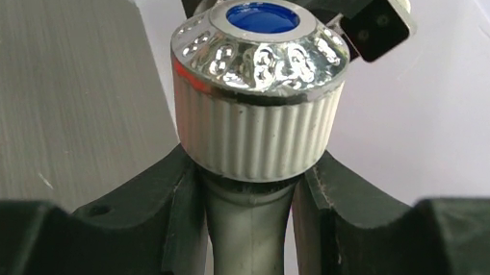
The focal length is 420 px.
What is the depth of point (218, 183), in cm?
10.0
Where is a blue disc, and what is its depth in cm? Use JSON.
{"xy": [262, 19], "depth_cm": 9.3}
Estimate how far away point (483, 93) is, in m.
0.658
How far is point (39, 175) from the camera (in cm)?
47.6
